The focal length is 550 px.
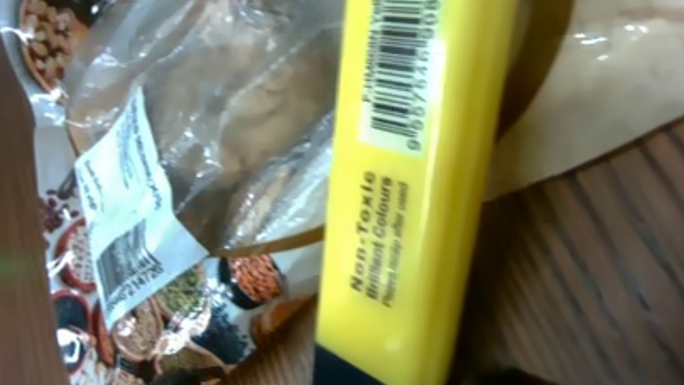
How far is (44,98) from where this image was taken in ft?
0.565

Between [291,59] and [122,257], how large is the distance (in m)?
0.064

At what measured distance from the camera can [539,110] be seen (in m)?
0.097

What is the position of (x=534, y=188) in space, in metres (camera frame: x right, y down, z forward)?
(0.036, -0.001, 0.103)

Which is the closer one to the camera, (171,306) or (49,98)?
(171,306)

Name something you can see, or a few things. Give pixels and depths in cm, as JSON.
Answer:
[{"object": "yellow highlighter", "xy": [423, 149], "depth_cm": 7.8}]

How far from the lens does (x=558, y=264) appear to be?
0.098m

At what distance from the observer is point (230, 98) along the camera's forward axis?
0.395 feet

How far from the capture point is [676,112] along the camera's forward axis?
88 mm

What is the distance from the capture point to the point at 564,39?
0.092 m

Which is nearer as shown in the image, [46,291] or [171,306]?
[171,306]

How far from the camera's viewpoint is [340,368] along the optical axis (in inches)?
3.76

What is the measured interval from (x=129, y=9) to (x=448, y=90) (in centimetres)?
10.2

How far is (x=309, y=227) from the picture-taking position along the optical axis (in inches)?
4.49

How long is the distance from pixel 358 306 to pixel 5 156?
0.234 metres

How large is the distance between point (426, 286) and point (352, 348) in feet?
0.066

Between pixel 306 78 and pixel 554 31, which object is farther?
pixel 306 78

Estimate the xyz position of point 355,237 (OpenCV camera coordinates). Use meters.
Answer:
(0.002, 0.007, 0.089)
